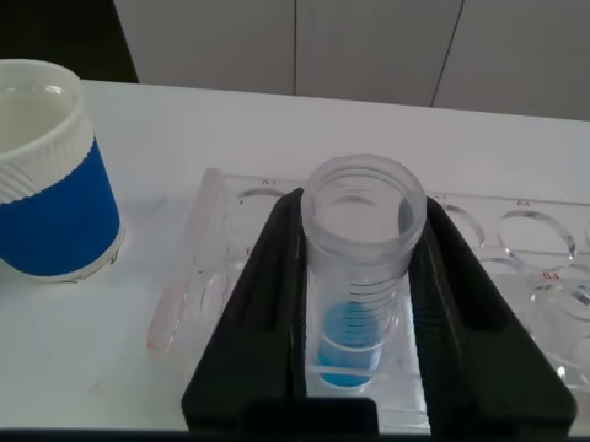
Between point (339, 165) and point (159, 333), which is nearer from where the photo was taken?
point (339, 165)

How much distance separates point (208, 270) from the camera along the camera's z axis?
0.22 m

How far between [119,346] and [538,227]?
245mm

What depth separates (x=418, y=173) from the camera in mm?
268

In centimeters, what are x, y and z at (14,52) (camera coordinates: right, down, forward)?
(-136.3, -82.2, 197.9)

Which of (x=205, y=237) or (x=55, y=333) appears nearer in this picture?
(x=55, y=333)

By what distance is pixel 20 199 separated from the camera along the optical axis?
16.2 centimetres

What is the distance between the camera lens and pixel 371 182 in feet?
0.36

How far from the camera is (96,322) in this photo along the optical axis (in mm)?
199

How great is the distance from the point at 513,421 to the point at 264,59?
1.06 metres

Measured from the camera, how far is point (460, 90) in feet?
3.34

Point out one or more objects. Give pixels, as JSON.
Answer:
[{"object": "blue band", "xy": [49, 227]}]

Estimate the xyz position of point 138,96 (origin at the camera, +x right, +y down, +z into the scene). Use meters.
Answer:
(-0.127, -0.101, 0.327)

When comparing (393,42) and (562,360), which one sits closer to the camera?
(562,360)

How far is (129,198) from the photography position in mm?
253

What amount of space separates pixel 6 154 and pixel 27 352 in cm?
9.8

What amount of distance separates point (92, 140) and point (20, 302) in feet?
0.31

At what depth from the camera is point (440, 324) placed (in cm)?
8.3
